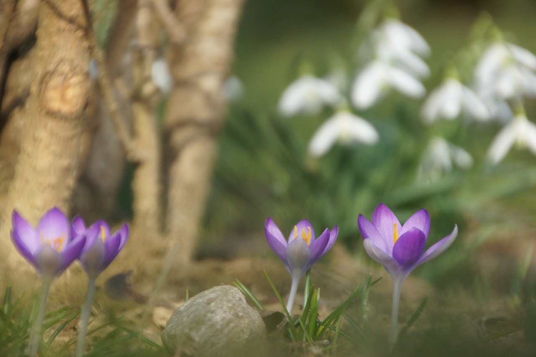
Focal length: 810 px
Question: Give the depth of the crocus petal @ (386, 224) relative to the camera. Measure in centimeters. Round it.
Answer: Its depth is about 43 centimeters.

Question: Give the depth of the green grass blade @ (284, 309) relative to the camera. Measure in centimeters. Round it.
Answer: Its depth is about 42 centimeters.

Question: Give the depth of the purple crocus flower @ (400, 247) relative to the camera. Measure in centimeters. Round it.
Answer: Its depth is about 40 centimeters.

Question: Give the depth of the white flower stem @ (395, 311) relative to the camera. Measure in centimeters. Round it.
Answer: Its depth is about 41 centimeters.

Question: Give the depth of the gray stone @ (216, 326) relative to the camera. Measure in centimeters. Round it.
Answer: Its depth is about 41 centimeters.

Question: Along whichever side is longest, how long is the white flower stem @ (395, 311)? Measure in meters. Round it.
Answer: It's 0.03 meters long.

